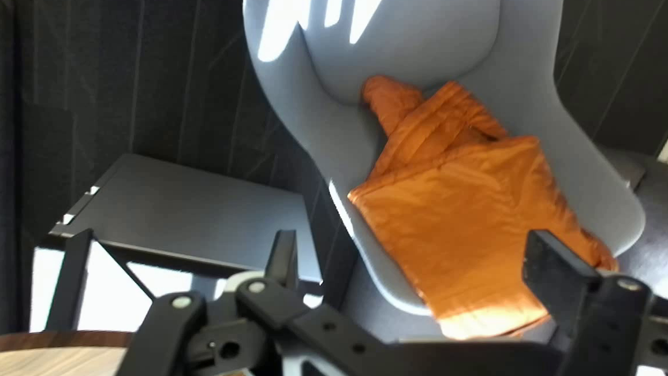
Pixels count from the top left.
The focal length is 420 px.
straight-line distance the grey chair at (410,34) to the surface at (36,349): 855mm
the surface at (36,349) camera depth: 371mm
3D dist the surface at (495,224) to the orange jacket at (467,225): 46mm
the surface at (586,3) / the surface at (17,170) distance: 1807mm
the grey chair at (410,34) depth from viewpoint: 933mm
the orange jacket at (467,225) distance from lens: 747mm
